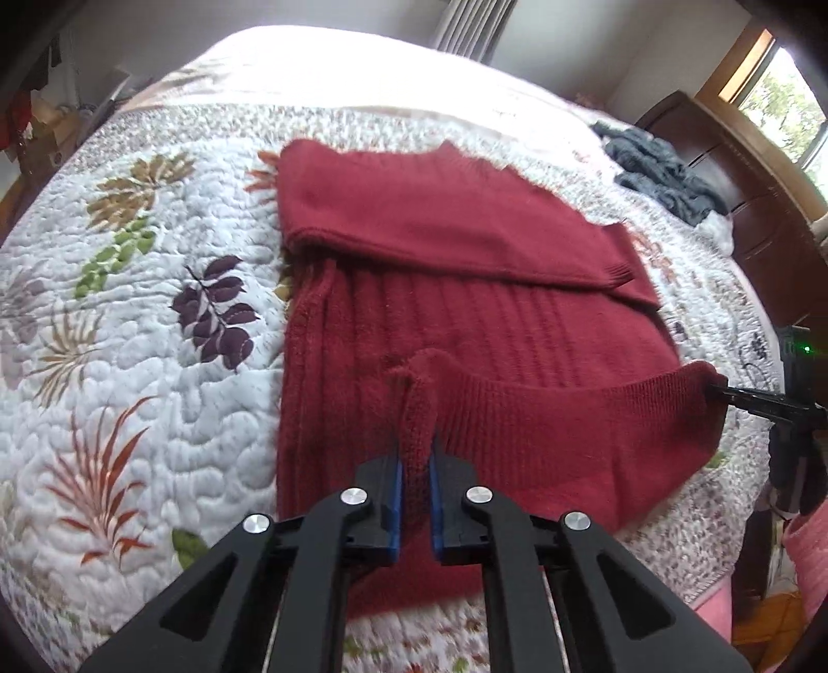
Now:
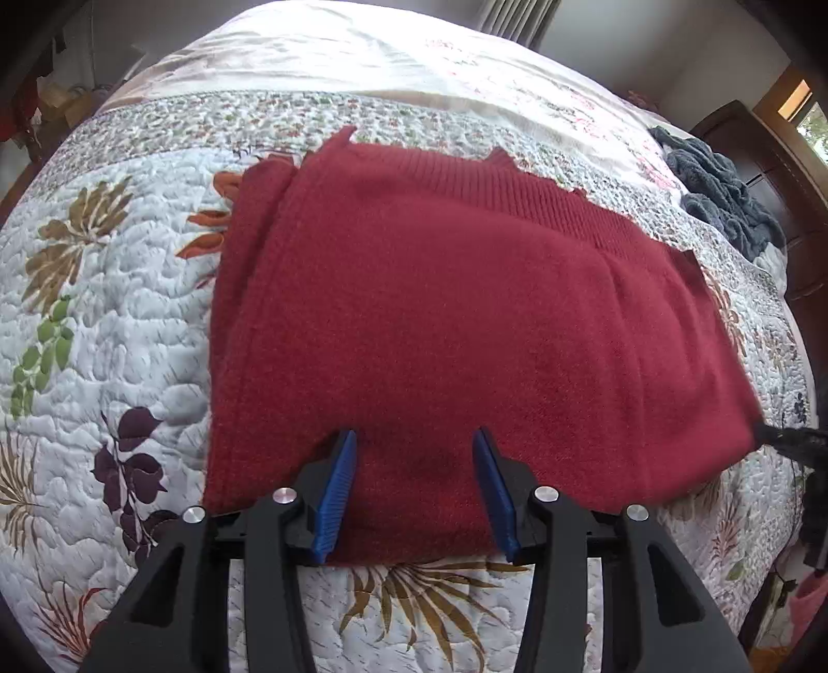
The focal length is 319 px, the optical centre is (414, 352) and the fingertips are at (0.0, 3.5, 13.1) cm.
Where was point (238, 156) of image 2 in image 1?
[269, 144]
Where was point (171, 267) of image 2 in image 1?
[239, 195]
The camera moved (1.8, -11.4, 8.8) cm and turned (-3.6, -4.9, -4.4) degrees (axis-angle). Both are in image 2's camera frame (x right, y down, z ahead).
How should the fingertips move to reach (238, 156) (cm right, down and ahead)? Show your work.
Same point in image 1: (269, 144)
Lens distortion: large, but it has little effect on this depth
Without the rotation = (269, 144) rotated by (3.6, 4.9, 4.4) degrees = (312, 112)
Disparity in x = 312 - 238 = 74 px
Pixels from centre = 312 - 414 = -102 px
Depth = (focal length × move right - pixels from centre × move ahead) / disparity = (319 × 1.8 - (-102) × 8.8) / 74 = (574.2 - (-897.6)) / 74 = 1471.8 / 74 = 19.9 cm
Right of the camera ≈ -14.7 cm
Down from the camera ≈ -16.4 cm
Offset = (right, down, depth) - fingertips = (-14.7, -16.4, 19.9) - (0.0, 3.5, 13.1) = (-14.7, -19.9, 6.8) cm
If I closed now, would that point be between the fingertips? no
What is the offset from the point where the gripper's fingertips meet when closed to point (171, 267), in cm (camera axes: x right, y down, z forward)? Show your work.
Same point in image 1: (239, 195)
Lens distortion: too large to triangulate
Depth by eye ≈ 13.8 cm
Right of the camera ≈ -13.9 cm
Down from the camera ≈ -4.8 cm
Offset = (right, down, depth) - fingertips = (-13.9, -4.8, 13.8) - (0.0, 3.5, 13.1) = (-13.9, -8.3, 0.7) cm
If I closed now, would that point be between the fingertips? no
